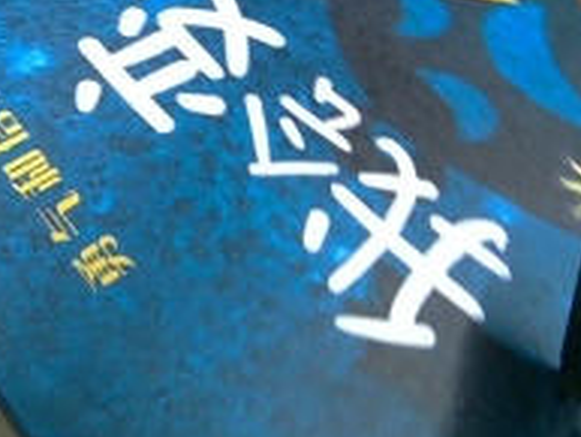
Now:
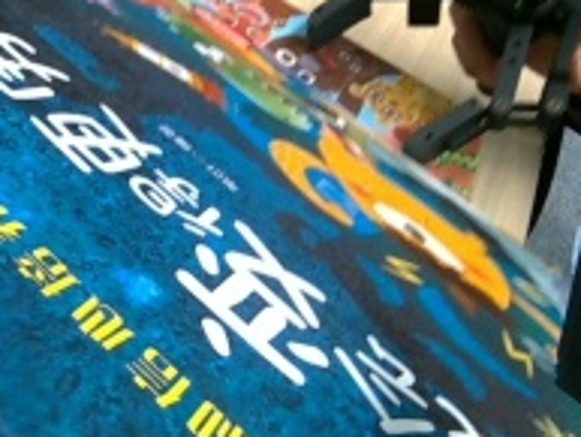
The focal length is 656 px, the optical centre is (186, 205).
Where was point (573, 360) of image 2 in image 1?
on the gripper
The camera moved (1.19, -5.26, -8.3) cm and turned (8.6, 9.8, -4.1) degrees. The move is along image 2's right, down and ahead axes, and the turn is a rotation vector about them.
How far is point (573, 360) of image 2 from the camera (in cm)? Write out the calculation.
Same point in image 1: it moves with the camera, so can't triangulate
Estimated depth: about 8.7 cm
